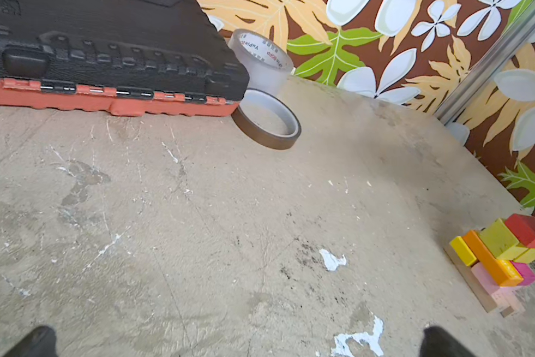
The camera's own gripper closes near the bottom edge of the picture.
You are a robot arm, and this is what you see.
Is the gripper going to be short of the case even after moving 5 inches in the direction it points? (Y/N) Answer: Y
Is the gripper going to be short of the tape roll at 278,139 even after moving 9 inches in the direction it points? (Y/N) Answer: Y
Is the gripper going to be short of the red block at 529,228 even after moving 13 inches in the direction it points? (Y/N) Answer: N
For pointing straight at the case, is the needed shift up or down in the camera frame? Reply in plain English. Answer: In this camera frame, the fingers aim at the case once they move up.
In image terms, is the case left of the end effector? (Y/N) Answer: Y
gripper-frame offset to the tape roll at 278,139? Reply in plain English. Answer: In the end effector's own frame, reaching the tape roll at 278,139 takes a move of 2.0 inches right, 3.9 inches down and 12.4 inches forward.
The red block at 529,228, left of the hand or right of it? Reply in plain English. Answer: To line up with the red block at 529,228, the gripper must shift right.
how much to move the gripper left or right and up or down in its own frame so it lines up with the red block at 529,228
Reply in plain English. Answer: The sideways and vertical offset from the gripper's axis to the red block at 529,228 is 11.5 inches right and 5.8 inches down.
